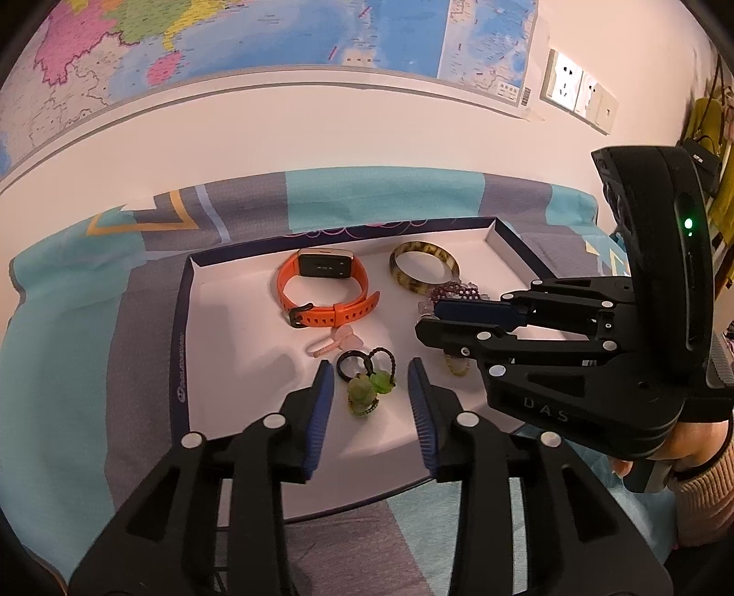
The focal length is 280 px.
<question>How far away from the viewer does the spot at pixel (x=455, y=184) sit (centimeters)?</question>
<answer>32 centimeters</answer>
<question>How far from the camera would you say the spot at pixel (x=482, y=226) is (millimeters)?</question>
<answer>275 millimeters</answer>
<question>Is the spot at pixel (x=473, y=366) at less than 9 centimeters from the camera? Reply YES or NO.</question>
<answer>NO</answer>
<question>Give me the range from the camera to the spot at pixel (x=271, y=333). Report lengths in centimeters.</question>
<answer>18 centimeters</answer>
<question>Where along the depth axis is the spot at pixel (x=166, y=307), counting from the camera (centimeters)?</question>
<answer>18 centimeters</answer>
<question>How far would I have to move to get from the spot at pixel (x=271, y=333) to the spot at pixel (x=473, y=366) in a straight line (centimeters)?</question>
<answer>14 centimeters</answer>
